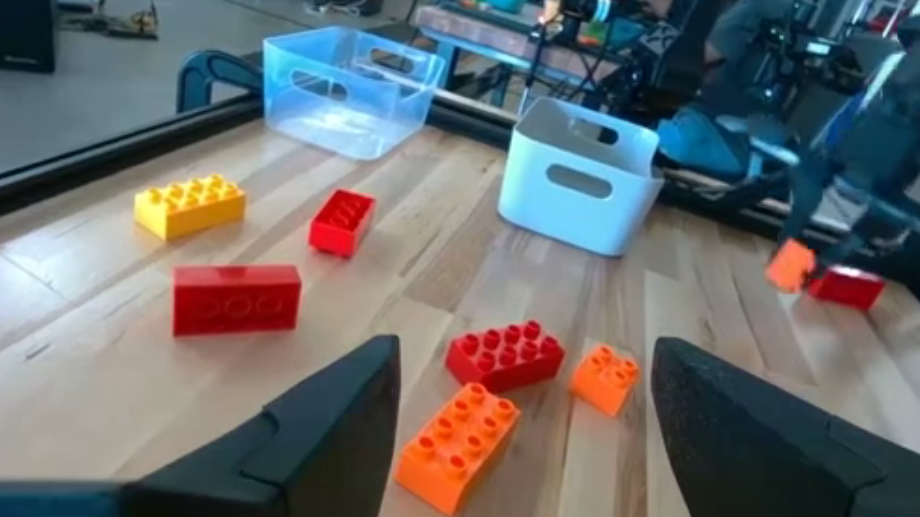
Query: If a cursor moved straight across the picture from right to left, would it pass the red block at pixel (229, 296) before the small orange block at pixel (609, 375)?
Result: no
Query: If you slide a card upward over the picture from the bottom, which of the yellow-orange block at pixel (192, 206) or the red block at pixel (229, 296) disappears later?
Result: the yellow-orange block
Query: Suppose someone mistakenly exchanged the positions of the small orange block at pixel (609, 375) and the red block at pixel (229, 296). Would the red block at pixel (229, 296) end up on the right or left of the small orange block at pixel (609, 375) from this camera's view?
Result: right
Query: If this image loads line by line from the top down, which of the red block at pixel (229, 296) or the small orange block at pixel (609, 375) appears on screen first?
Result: the red block
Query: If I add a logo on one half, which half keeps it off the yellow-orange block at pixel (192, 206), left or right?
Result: right
